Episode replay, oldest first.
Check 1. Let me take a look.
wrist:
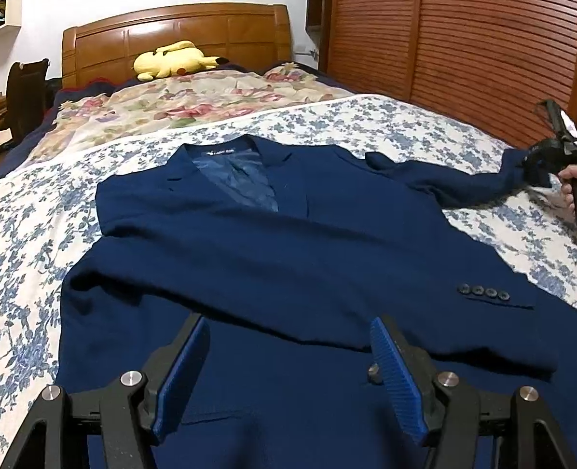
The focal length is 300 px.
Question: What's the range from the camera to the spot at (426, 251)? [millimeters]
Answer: Approximately 298 mm.

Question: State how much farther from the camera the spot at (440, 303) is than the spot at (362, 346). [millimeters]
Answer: 33 mm.

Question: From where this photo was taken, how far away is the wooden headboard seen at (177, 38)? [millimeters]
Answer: Estimated at 1382 mm.

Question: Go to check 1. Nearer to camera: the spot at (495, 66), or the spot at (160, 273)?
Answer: the spot at (160, 273)

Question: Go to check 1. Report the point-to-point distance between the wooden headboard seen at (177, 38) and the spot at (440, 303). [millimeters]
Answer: It's about 1846 mm.

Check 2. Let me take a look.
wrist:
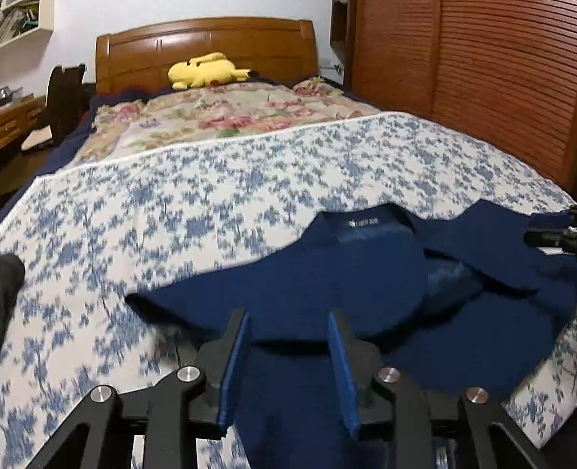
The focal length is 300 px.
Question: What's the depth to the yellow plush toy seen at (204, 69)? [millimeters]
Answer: It's roughly 1445 mm from the lens.

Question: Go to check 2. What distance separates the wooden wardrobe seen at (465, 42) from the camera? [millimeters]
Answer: The wooden wardrobe seen at (465, 42) sits about 840 mm away.

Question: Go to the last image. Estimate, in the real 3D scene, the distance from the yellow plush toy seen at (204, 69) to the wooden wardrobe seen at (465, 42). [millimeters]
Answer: Best guess: 1321 mm.

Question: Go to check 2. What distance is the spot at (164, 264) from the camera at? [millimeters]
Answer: Roughly 347 mm.

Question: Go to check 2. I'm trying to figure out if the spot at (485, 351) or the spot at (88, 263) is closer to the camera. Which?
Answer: The spot at (485, 351), it seems.

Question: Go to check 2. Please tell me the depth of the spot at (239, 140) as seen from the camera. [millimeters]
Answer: Around 798 mm.

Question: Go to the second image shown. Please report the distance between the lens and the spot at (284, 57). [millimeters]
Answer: 1729 mm from the camera.

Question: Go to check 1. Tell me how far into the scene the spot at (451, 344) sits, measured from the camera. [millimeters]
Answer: Roughly 191 mm.

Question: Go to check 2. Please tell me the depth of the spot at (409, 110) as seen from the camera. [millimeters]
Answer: Depth: 1273 mm.

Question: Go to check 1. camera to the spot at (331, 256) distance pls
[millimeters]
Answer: The spot at (331, 256) sits about 285 mm away.

